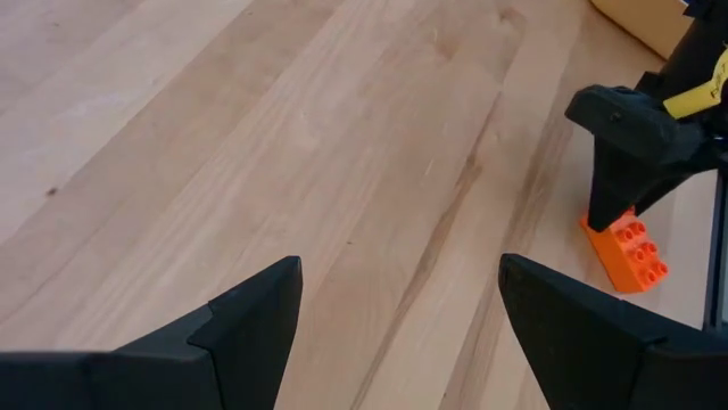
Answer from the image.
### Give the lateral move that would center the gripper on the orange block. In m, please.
right 0.176 m

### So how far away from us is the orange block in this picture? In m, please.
0.263 m

